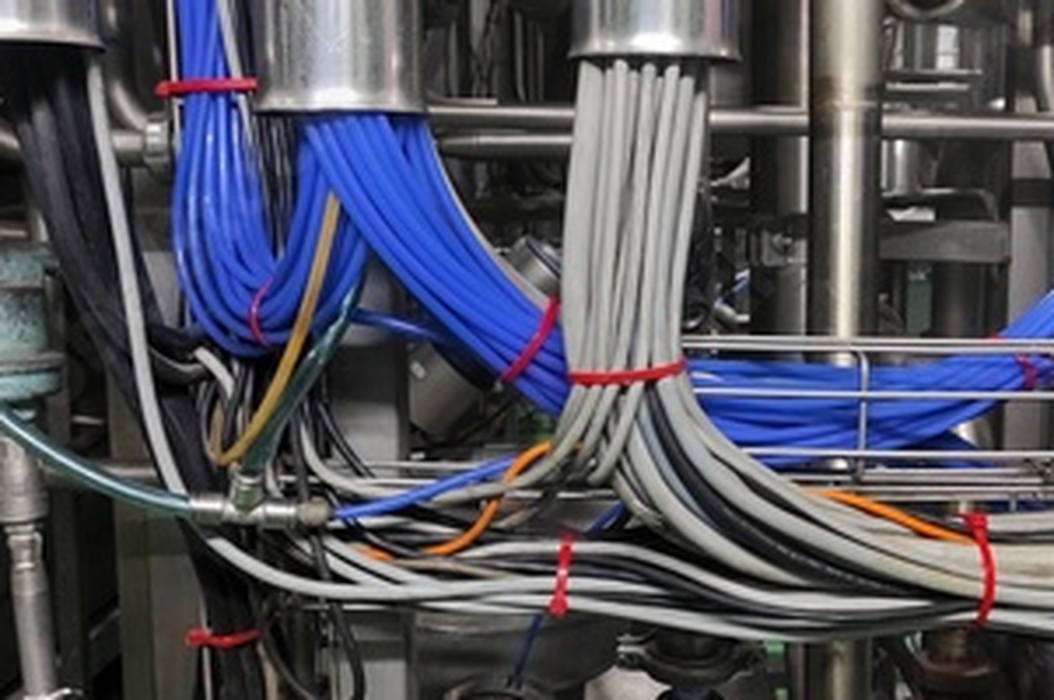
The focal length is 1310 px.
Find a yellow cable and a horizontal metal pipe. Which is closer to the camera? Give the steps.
Yellow cable: pixel (295, 337), depth ≈ 63.2 cm
Horizontal metal pipe: pixel (800, 124), depth ≈ 85.2 cm
Compare the depths: 63.2 < 85.2
Answer: yellow cable
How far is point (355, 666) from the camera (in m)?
0.68
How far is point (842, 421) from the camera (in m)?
0.70
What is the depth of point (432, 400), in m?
0.96
